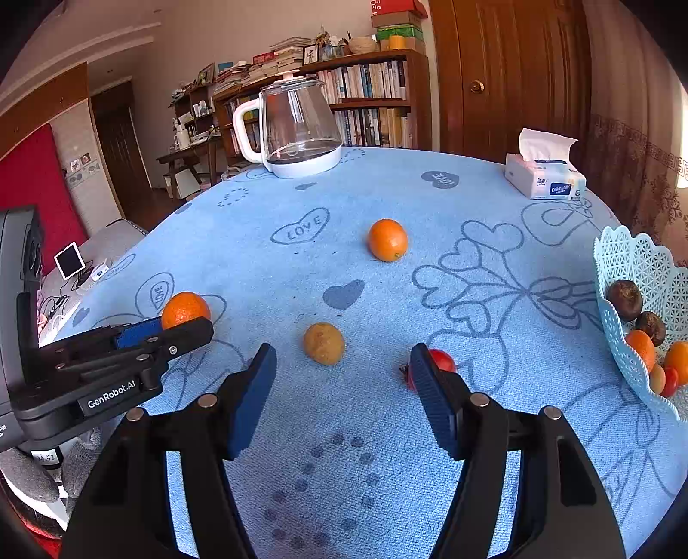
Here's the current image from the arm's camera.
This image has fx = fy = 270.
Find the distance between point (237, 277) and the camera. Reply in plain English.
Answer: Roughly 25.6 cm from the viewpoint.
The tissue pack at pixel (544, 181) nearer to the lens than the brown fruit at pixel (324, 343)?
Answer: no
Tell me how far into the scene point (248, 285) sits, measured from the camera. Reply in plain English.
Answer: It's about 24.4 cm away.
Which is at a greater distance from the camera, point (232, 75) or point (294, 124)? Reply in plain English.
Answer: Point (232, 75) is the more distant one.
